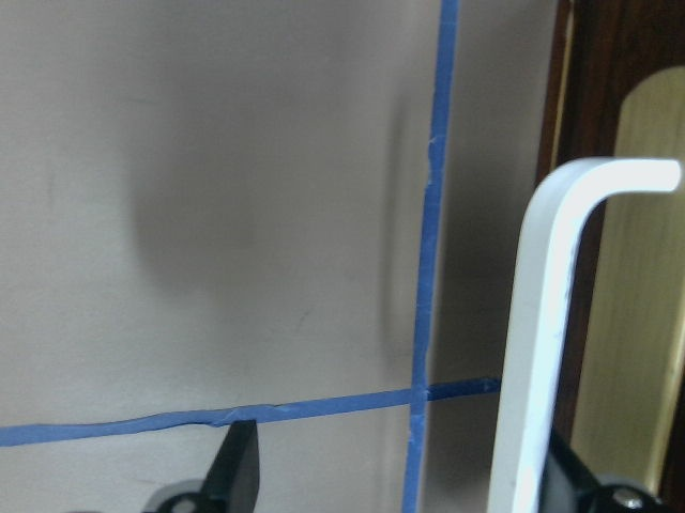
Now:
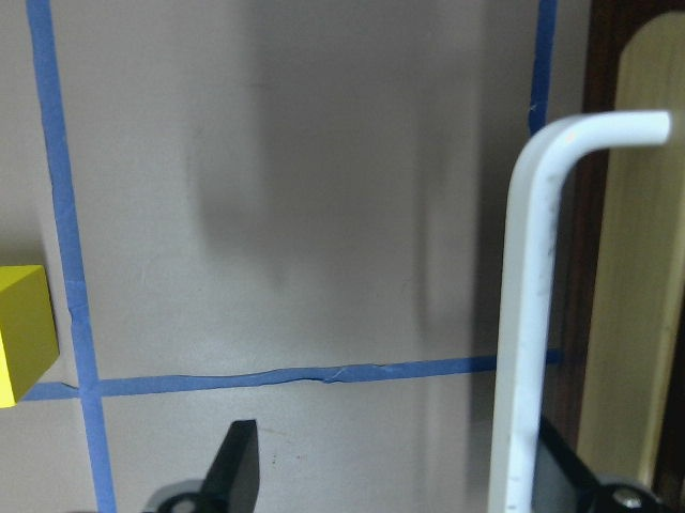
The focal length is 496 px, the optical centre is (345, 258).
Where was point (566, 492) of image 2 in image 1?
on the gripper
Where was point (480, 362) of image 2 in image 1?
[380, 399]
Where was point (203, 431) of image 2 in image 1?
[70, 486]
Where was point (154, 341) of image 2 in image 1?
[8, 386]
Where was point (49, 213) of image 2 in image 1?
out of view
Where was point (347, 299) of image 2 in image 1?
[238, 335]
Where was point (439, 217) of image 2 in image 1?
[338, 248]
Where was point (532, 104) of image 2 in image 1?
[432, 136]
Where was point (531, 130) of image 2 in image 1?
[432, 164]
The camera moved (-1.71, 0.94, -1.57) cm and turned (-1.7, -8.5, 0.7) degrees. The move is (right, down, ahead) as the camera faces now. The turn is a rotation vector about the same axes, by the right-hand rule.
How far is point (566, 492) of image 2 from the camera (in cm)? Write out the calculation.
Same point in image 1: it moves with the camera, so can't triangulate
Depth by eye ≈ 11.4 cm
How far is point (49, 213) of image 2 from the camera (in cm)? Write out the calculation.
Same point in image 1: out of view, so can't triangulate
Depth by eye ≈ 24.2 cm
